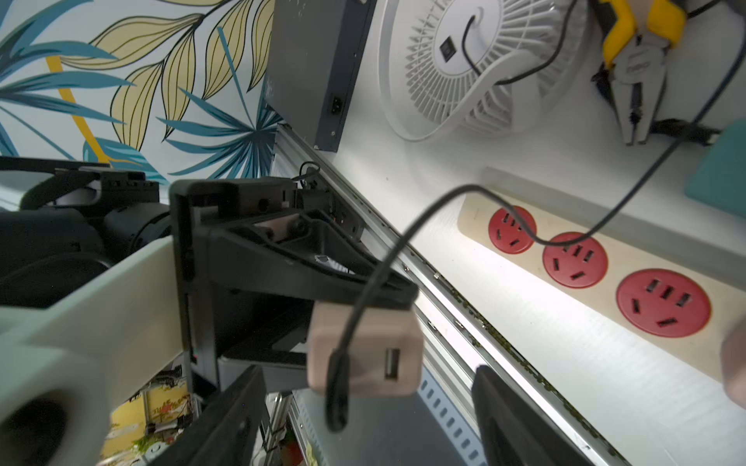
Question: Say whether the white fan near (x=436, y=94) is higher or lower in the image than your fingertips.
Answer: higher

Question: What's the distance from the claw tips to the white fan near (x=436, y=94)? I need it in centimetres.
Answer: ~21.1 centimetres

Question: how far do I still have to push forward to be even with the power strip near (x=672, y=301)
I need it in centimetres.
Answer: ~5.5 centimetres

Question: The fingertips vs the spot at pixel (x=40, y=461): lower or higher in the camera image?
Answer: higher

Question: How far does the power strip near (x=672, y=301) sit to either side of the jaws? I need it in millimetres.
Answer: right: 173 millimetres

